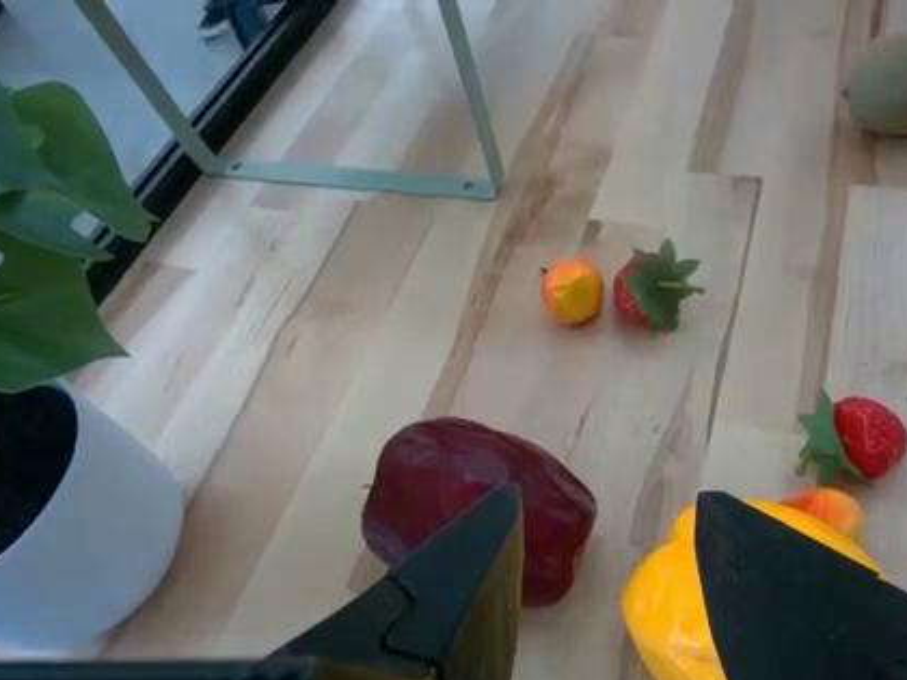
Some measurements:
[request] Sweeping your eyes across the image from right to left, which do you reach first, the yellow pepper at <661, 601> or the potted plant?
[reply] The yellow pepper.
[request] If the picture were mirrored horizontally, on which side of the potted plant would the yellow pepper at <661, 601> show up, left or right?
[reply] Left.
